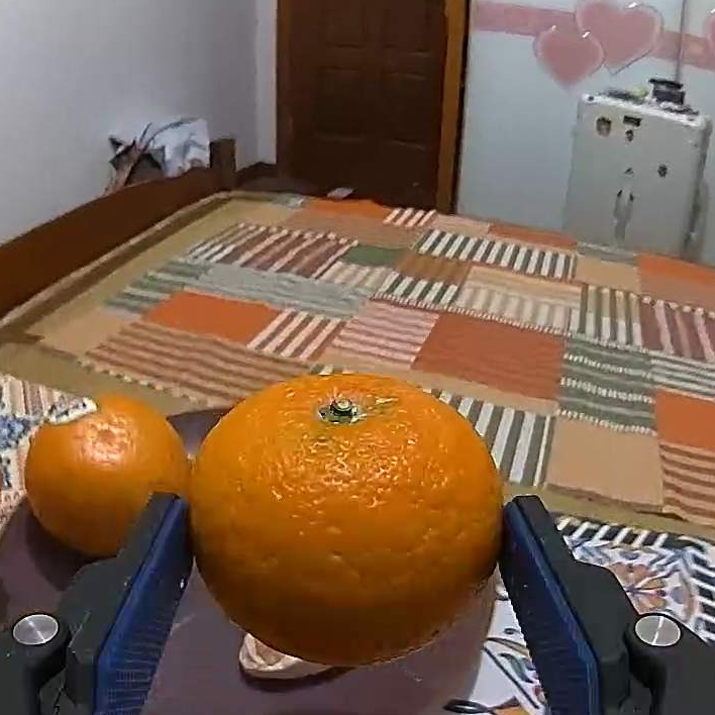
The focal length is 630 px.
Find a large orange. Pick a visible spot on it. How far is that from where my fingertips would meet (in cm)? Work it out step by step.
Where the fingertips would meet: pixel (345, 530), depth ≈ 12.9 cm
Large orange: pixel (344, 499), depth ≈ 10.2 cm
Ahead = object depth - fingertip depth = 10.2 - 12.9 = -2.7 cm
Right of the fingertips ≈ 0.0 cm
Down from the fingertips ≈ -1.3 cm
Straight-line distance = sqrt(ahead^2 + right^2 + down^2) = sqrt((-2.7)^2 + 0.0^2 + (-1.3)^2) = 3.0 cm
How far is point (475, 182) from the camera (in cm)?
203.7
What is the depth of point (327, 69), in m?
2.60
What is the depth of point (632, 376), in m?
0.75
